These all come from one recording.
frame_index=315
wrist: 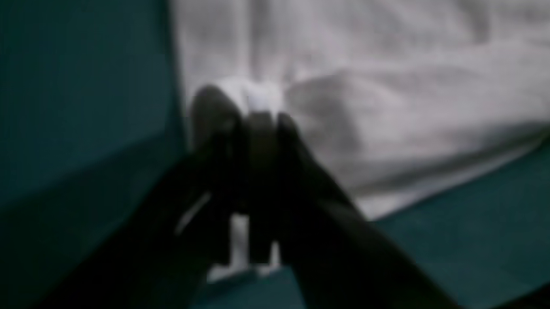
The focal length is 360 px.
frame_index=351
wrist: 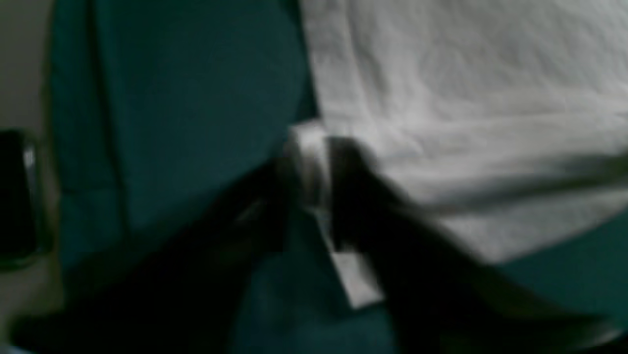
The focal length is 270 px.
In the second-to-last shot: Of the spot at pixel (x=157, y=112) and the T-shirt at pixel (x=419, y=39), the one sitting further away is the T-shirt at pixel (x=419, y=39).
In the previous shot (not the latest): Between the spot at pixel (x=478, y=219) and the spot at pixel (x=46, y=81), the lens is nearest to the spot at pixel (x=46, y=81).
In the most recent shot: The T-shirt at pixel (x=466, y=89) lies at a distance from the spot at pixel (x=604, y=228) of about 0.137 m.
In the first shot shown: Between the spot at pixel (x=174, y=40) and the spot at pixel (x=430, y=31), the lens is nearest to the spot at pixel (x=174, y=40).
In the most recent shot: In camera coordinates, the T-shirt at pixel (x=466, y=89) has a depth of 0.163 m.
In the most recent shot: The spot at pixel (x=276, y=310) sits 0.156 m from the camera.
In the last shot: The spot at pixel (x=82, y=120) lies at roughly 0.154 m from the camera.
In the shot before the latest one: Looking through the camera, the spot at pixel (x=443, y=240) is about 0.187 m away.
